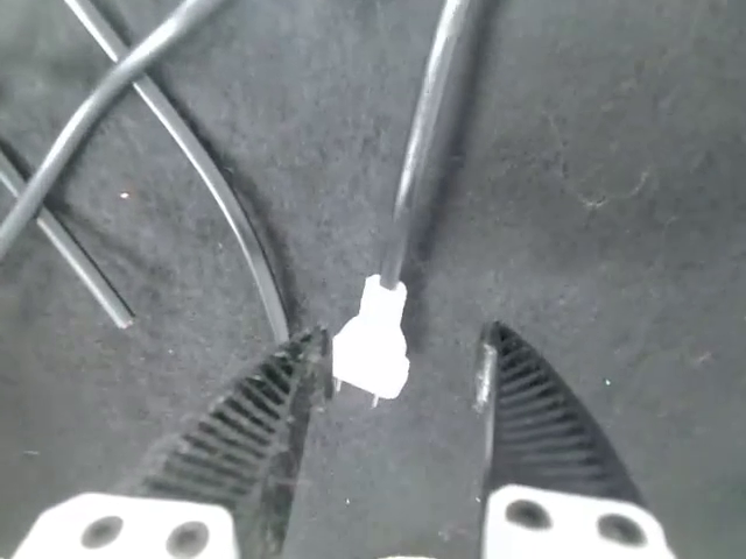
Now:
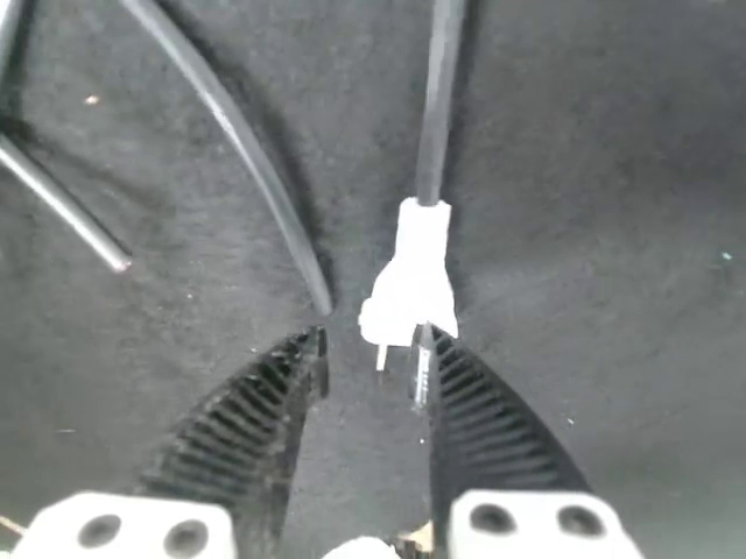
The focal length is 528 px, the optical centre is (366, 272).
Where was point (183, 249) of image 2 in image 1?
[173, 315]
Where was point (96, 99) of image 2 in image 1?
[128, 195]
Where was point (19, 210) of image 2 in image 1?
[41, 266]
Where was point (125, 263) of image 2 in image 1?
[126, 322]
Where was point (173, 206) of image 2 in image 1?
[171, 282]
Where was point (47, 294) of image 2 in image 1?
[46, 334]
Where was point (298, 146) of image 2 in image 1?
[282, 251]
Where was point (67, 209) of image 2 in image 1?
[86, 274]
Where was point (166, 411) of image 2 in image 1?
[127, 446]
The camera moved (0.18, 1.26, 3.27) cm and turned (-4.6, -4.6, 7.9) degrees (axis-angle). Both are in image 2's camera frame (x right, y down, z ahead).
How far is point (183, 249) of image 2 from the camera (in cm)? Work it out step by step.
Match in image 1: (173, 315)
Lens distortion: small
Corrected for the turn = (173, 315) rotated by (4.6, 4.6, -7.9) degrees = (225, 295)
Disparity in y = 295 - 249 = 46 px
Pixels from centre = 295 - 272 = 23 px
Depth = (focal length * move down - pixels from centre * move ahead) / disparity = (528 * 1.26 - 23 * 3.27) / 46 = (665.28 - 75.21) / 46 = 590.07 / 46 = 12.8 cm
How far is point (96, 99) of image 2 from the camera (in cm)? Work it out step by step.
Match in image 1: (128, 195)
Lens distortion: small
Corrected for the turn = (128, 195) rotated by (4.6, 4.6, -7.9) degrees = (164, 185)
Disparity in y = 185 - 99 = 86 px
Pixels from centre = 185 - 272 = -87 px
Depth = (focal length * move down - pixels from centre * move ahead) / disparity = (528 * 1.26 - (-87) * 3.27) / 86 = (665.28 - (-284.49)) / 86 = 949.77 / 86 = 11.0 cm
